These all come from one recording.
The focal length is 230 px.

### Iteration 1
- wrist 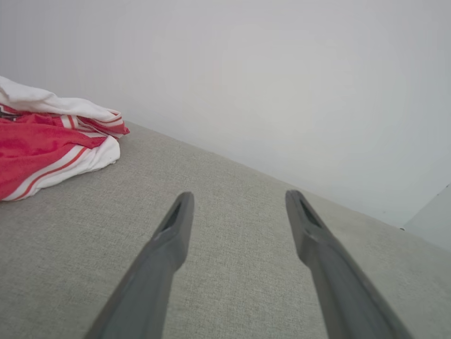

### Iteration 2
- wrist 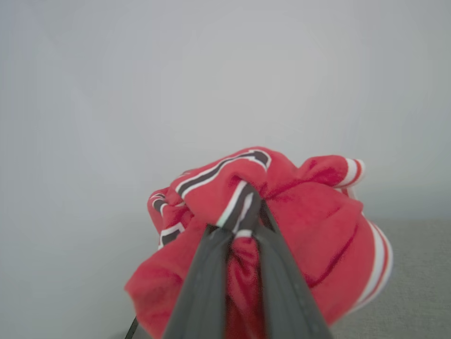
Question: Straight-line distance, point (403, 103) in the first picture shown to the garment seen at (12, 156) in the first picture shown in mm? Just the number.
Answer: 740

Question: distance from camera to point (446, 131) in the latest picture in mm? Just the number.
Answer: 346

